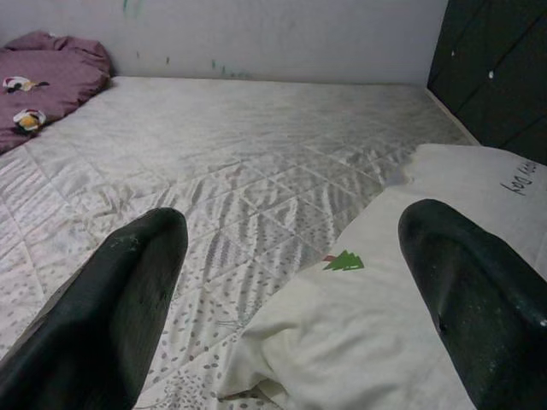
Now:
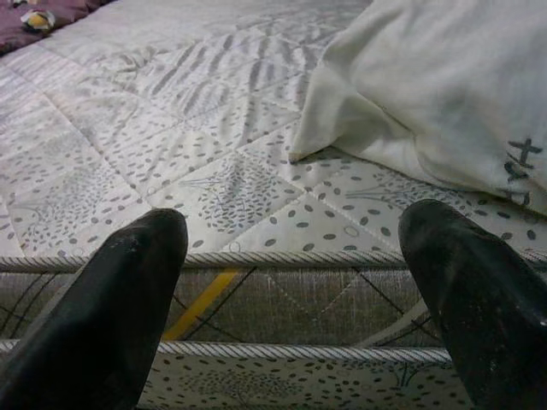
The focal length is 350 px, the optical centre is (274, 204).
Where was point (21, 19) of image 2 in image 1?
[14, 118]
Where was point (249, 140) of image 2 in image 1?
[191, 357]
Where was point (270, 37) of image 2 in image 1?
[234, 191]
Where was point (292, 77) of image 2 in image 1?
[241, 264]
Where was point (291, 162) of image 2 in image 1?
[218, 398]
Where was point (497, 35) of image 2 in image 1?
[349, 392]
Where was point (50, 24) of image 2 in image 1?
[41, 123]
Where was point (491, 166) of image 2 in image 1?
out of view
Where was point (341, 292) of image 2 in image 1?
out of view
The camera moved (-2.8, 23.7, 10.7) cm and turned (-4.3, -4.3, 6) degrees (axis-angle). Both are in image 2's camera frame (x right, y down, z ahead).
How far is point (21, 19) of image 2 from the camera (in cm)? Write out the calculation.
Same point in image 1: (14, 118)
Lens distortion: small
With the camera's turn undone = (14, 118) rotated by (4.3, 4.3, -6) degrees = (40, 121)
Shift in y = 121 - 19 = 102 px
Pixels from centre = 121 - 204 = -83 px
Depth = (focal length · move down - pixels from centre · move ahead) / shift = (350 · 23.7 - (-83) · 10.7) / 102 = (8295 - (-888.1)) / 102 = 9183.1 / 102 = 90.0 cm
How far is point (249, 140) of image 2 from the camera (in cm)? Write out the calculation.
Same point in image 1: (191, 357)
Lens distortion: small
With the camera's turn undone = (191, 357) rotated by (4.3, 4.3, -6) degrees = (235, 331)
Shift in y = 331 - 140 = 191 px
Pixels from centre = 331 - 204 = 127 px
Depth = (focal length · move down - pixels from centre · move ahead) / shift = (350 · 23.7 - 127 · 10.7) / 191 = (8295 - 1358.9) / 191 = 6936.1 / 191 = 36.3 cm
